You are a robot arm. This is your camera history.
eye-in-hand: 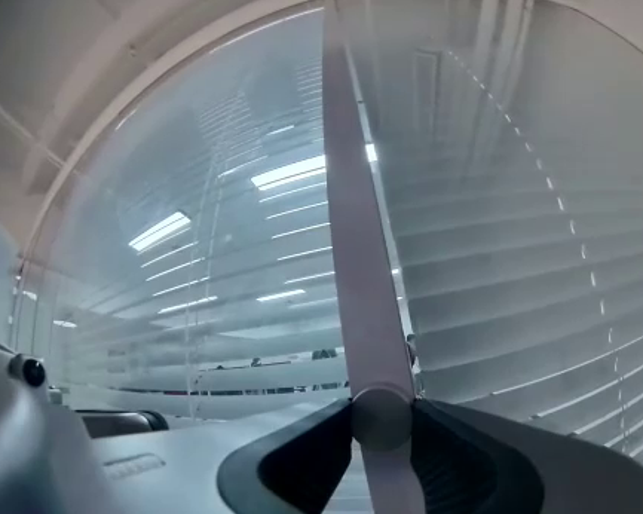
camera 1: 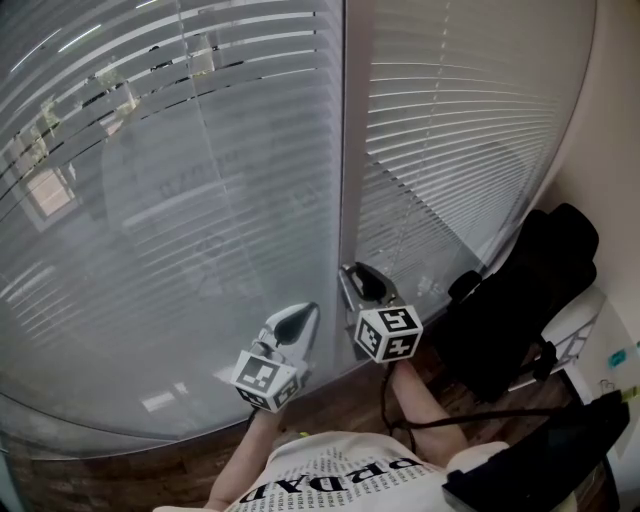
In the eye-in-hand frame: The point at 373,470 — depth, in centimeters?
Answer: 8.0 centimeters
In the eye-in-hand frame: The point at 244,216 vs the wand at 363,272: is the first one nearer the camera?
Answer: no
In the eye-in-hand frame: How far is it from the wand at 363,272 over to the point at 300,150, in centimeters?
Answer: 17.7 centimeters
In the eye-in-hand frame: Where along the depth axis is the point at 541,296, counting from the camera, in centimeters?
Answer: 10.4 centimeters
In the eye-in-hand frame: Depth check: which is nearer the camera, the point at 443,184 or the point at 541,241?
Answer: the point at 541,241
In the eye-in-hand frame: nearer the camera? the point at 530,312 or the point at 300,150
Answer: the point at 530,312
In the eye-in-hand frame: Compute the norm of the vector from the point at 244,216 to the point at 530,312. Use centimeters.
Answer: 25.6 centimeters
